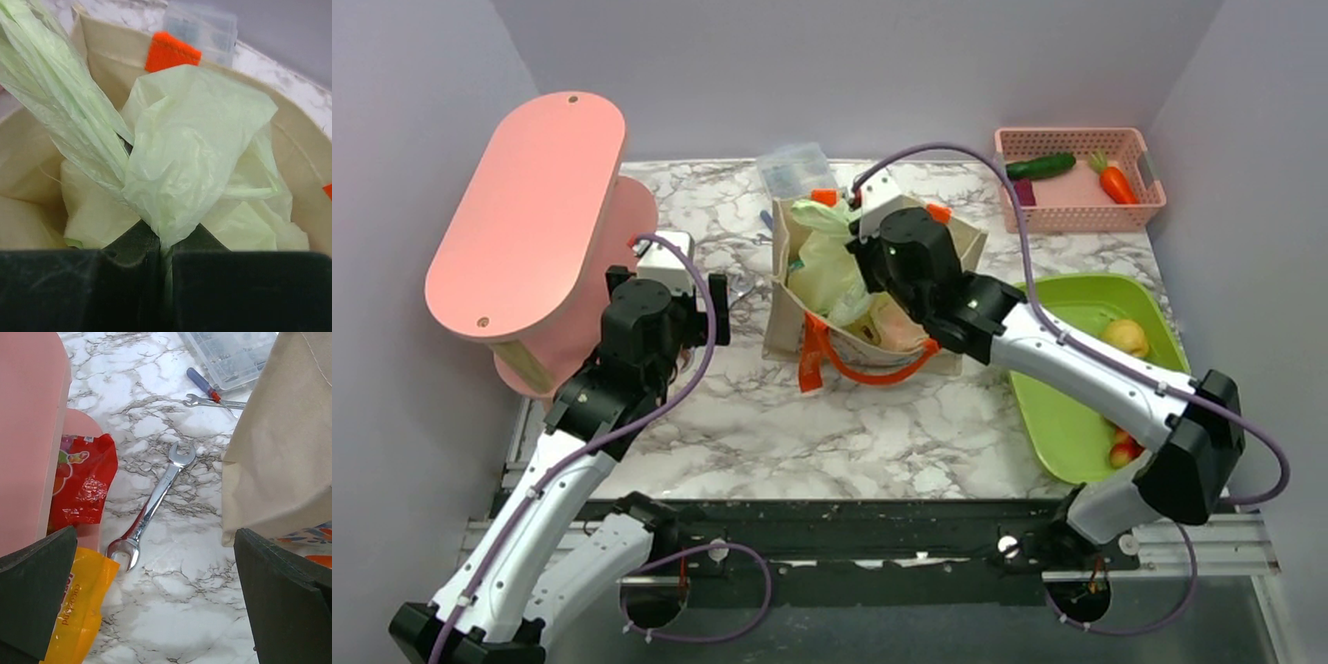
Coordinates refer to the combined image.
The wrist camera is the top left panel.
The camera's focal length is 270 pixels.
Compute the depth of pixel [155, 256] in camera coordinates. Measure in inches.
2.8 in
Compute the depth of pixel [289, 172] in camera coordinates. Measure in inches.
9.3 in
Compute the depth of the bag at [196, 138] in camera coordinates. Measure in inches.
4.5 in
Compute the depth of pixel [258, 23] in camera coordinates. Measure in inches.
19.6 in
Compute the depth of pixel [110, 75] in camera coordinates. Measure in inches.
9.0 in
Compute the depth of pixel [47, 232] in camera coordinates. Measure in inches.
9.2 in
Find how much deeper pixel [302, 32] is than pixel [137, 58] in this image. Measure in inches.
10.2 in
